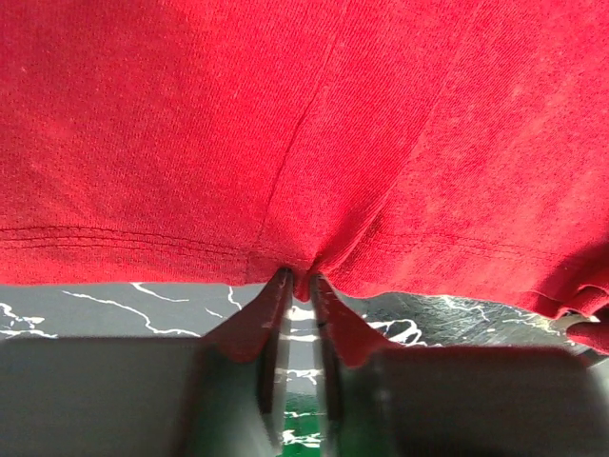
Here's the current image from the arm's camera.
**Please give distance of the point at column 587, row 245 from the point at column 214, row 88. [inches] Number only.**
6.5

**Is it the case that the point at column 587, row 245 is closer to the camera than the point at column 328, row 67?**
Nope.

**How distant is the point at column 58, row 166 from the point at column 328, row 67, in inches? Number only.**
3.2

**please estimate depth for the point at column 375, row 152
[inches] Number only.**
4.7

